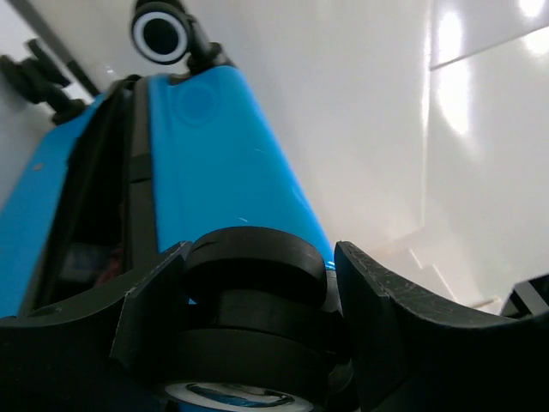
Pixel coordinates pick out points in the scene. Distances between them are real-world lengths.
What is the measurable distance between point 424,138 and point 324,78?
12.23 inches

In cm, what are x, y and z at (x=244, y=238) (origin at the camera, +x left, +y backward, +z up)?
(1.2, -12.0, -1.0)

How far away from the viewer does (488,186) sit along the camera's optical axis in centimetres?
95.1

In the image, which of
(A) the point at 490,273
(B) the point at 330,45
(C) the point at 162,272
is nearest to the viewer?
(C) the point at 162,272

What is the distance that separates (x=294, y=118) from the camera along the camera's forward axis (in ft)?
2.141

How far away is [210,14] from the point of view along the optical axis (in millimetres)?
494

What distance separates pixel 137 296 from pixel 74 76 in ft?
1.758

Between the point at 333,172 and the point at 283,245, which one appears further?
the point at 333,172

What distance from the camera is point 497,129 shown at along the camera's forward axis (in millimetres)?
797

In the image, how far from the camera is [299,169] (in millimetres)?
746

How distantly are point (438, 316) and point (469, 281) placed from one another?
153.2 centimetres

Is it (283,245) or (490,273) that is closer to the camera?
(283,245)

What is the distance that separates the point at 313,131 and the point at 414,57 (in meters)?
0.229

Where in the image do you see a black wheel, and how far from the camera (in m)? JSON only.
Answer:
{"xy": [256, 284], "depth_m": 0.120}

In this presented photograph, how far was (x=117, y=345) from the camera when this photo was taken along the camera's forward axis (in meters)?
0.078

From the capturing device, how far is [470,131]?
2.576 ft

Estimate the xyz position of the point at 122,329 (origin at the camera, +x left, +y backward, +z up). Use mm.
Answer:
(37, -80, -29)

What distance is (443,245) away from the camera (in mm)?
1134

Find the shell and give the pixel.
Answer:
(219,164)
